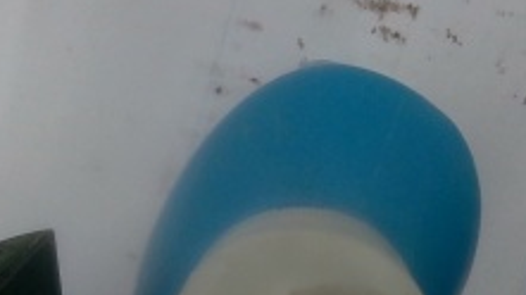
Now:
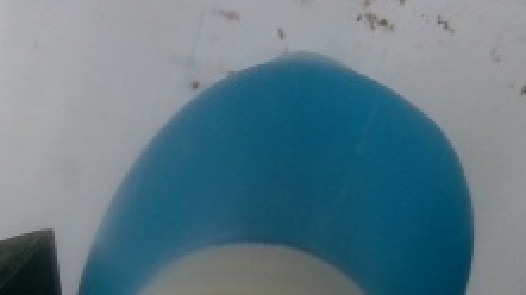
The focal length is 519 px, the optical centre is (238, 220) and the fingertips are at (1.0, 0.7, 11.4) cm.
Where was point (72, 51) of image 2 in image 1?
[103, 55]
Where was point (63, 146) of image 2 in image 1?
[91, 145]
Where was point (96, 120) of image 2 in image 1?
[124, 121]
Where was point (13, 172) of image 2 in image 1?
[43, 169]
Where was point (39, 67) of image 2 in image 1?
[71, 70]
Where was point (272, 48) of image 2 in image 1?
[292, 57]
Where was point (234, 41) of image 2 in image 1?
[256, 50]
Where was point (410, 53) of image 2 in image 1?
[421, 64]
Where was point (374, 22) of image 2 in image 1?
[388, 35]
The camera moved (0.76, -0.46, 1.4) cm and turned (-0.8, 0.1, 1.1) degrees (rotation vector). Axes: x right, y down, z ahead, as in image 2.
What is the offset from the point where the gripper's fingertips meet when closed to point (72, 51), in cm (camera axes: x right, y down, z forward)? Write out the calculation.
Match in image 1: (103, 55)
Lens distortion: small
Corrected for the turn = (103, 55) rotated by (0.8, -0.1, -1.1) degrees = (98, 50)
Disparity in x = 98 - 72 = 26 px
Pixels from centre = 98 - 238 = -140 px
Depth = (focal length * move right - pixels from centre * move ahead) / disparity = (519 * 0.76 - (-140) * 1.4) / 26 = (394.44 - (-196)) / 26 = 590.44 / 26 = 22.7 cm
Right of the camera = (x - centre x) * depth / focal length = (72 - 238) * 22.7 / 519 = -7.3 cm
Down from the camera = (y - centre y) * depth / focal length = (51 - 220) * 22.7 / 519 = -7.4 cm
From the fingertips = (right, down, depth) - fingertips = (-7.3, -7.4, 22.7) - (1.0, 0.7, 11.4) = (-8.3, -8.1, 11.3) cm
Is that point where the fingertips would close? no
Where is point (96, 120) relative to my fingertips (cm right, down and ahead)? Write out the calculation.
Match in image 1: (124, 121)
Lens distortion: small
Corrected for the turn = (124, 121) rotated by (0.8, -0.1, -1.1) degrees = (121, 116)
Disparity in x = 121 - 96 = 25 px
Pixels from centre = 121 - 238 = -117 px
Depth = (focal length * move right - pixels from centre * move ahead) / disparity = (519 * 0.76 - (-117) * 1.4) / 25 = (394.44 - (-163.8)) / 25 = 558.24 / 25 = 22.3 cm
Right of the camera = (x - centre x) * depth / focal length = (96 - 238) * 22.3 / 519 = -6.1 cm
Down from the camera = (y - centre y) * depth / focal length = (120 - 220) * 22.3 / 519 = -4.3 cm
From the fingertips = (right, down, depth) - fingertips = (-6.1, -4.3, 22.3) - (1.0, 0.7, 11.4) = (-7.1, -5.0, 10.9) cm
Is that point where the fingertips would close? no
